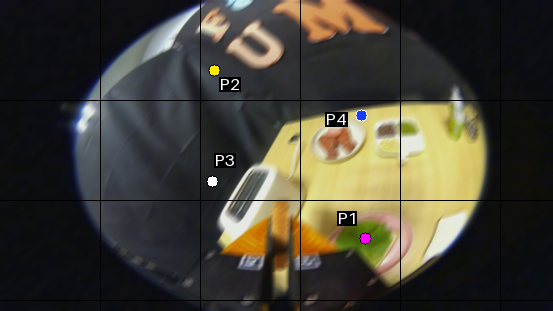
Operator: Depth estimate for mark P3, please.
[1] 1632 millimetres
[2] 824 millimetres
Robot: [2] 824 millimetres
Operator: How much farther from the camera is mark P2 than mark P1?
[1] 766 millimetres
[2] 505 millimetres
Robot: [2] 505 millimetres
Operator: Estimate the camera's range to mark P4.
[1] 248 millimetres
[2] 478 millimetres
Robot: [2] 478 millimetres
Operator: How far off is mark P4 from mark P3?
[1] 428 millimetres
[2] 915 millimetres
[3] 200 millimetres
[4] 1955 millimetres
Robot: [2] 915 millimetres
